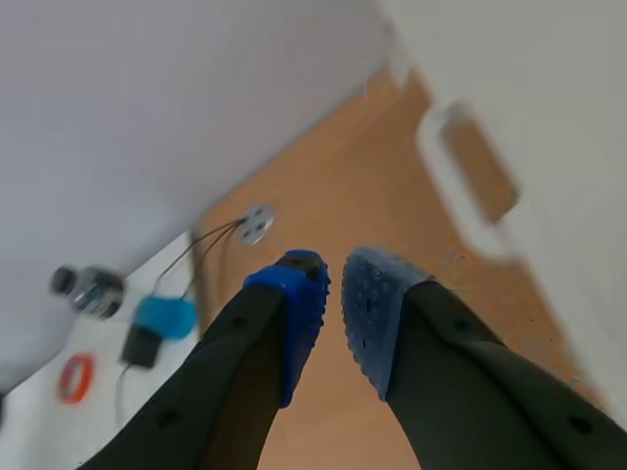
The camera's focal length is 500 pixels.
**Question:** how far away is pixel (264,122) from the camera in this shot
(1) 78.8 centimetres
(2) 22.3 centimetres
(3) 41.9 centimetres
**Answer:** (1)

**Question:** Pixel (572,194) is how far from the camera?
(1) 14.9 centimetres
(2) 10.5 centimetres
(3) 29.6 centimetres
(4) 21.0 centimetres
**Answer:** (3)

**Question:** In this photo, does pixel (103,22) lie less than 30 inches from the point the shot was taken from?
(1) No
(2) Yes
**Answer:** (2)

